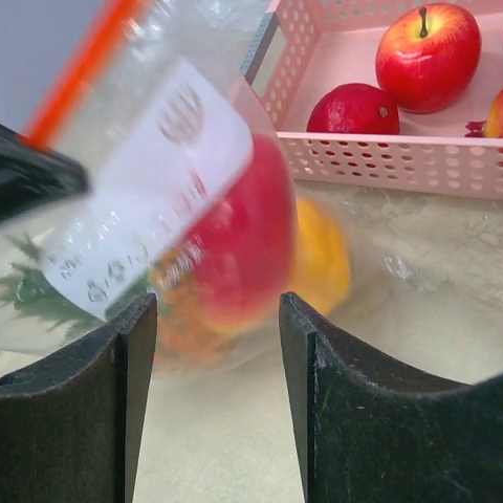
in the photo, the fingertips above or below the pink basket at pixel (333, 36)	below
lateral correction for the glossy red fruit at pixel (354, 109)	11 cm right
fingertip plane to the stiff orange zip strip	10 cm
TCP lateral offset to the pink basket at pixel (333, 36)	13 cm right
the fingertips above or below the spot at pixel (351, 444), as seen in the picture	above
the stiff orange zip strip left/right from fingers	5 cm left
